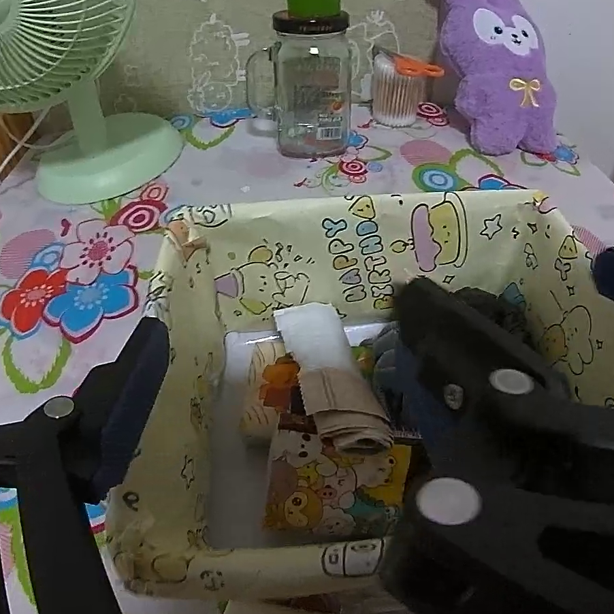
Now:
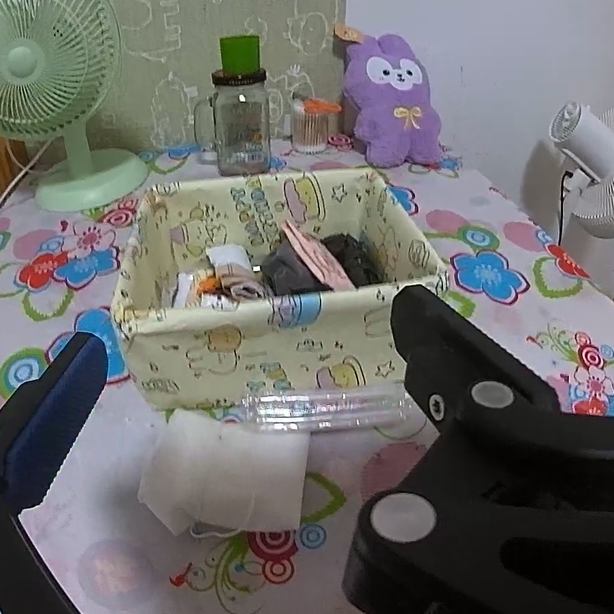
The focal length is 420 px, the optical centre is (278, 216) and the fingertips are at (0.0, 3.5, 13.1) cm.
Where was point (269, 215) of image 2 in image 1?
[381, 259]
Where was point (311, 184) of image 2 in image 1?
[454, 212]
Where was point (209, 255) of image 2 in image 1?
[278, 320]
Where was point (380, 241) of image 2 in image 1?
[554, 313]
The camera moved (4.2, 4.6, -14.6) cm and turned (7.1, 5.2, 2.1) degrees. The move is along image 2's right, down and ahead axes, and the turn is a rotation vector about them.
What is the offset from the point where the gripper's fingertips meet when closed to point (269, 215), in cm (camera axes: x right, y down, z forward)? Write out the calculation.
Same point in image 1: (381, 259)
Lens distortion: small
Without the rotation = (381, 259) rotated by (-7.1, -5.2, -2.1) degrees = (345, 308)
Shift in y = 308 - 215 = 93 px
Pixels from centre = 308 - 216 = 92 px
Depth = (focal length · move down - pixels from centre · move ahead) / shift = (420 · 4.6 - 92 · (-14.6)) / 93 = (1932 - (-1343.2)) / 93 = 3275.2 / 93 = 35.2 cm
Right of the camera = (x - centre x) · depth / focal length = (269 - 278) · 35.2 / 420 = -0.8 cm
Down from the camera = (y - centre y) · depth / focal length = (215 - 216) · 35.2 / 420 = -0.1 cm
Offset = (right, down, depth) - fingertips = (-0.8, -0.1, 35.2) - (0.0, 3.5, 13.1) = (-0.8, -3.6, 22.1) cm
Between the fingers? no
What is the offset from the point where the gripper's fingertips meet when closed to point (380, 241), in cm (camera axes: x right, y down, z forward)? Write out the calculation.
Same point in image 1: (554, 313)
Lens distortion: too large to triangulate
Estimated depth ≈ 32.4 cm
Right of the camera = (x - centre x) · depth / focal length = (380 - 278) · 32.4 / 420 = 7.9 cm
Down from the camera = (y - centre y) · depth / focal length = (241 - 216) · 32.4 / 420 = 1.9 cm
Offset = (right, down, depth) - fingertips = (7.9, 1.9, 32.4) - (0.0, 3.5, 13.1) = (7.9, -1.6, 19.3) cm
Between the fingers? no
